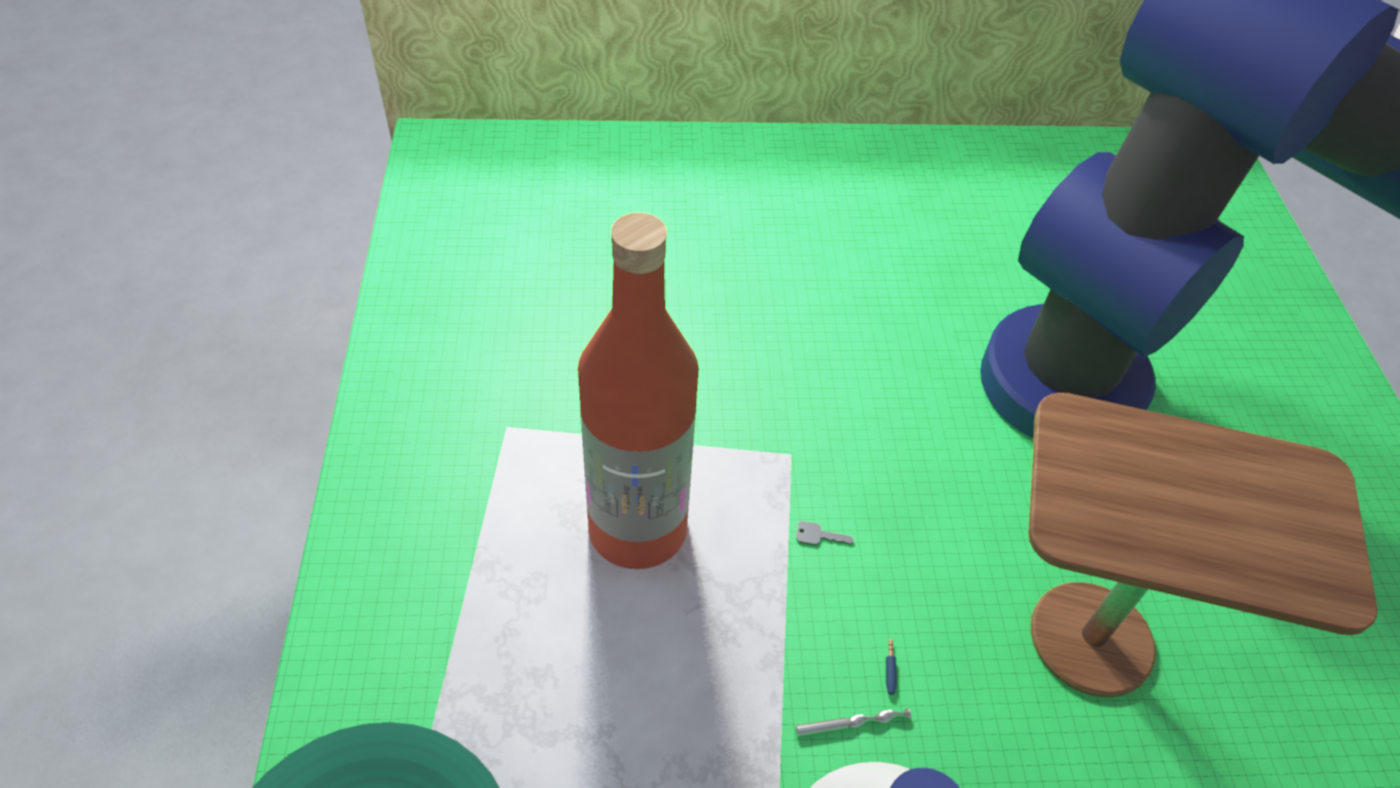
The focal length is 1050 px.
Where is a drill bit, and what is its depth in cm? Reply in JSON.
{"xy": [848, 722], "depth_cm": 70.2}
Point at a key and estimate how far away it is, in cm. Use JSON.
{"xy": [817, 534], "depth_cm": 79.6}
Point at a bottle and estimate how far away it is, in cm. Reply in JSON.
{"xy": [638, 408], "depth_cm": 62.6}
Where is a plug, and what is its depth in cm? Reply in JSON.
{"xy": [891, 669], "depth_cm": 72.6}
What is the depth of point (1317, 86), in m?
0.611
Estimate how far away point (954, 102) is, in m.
1.104
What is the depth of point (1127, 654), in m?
0.742
